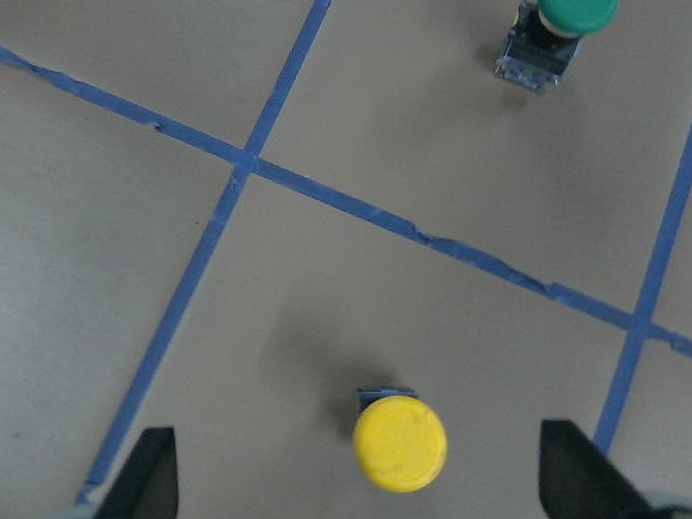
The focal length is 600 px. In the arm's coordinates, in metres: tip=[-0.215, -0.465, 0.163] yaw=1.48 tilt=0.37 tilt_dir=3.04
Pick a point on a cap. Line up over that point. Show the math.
Cap: pixel (400, 439)
Going straight down, the gripper lands at: (333, 408)
Gap right in the image ≈ 0.025 m
Gap up in the image ≈ -0.010 m
Image right, in the arm's axes = (cos(yaw), sin(yaw)) = (cos(1.48), sin(1.48)) = (0.091, 0.996)
Image up, in the arm's axes = (-sin(yaw), cos(yaw)) = (-0.996, 0.091)
Move = gap right · image right + gap up · image up = 0.025 · (0.091, 0.996) + (-0.010) · (-0.996, 0.091) = (0.012, 0.024) m
Target = tip + move = (-0.215, -0.465) + (0.012, 0.024) = (-0.203, -0.441) m
Length of the move = √(0.012² + 0.024²) = 0.027 m
Lined up before moving (within 0.02 m)? 0.027 ≥ 0.02, so no
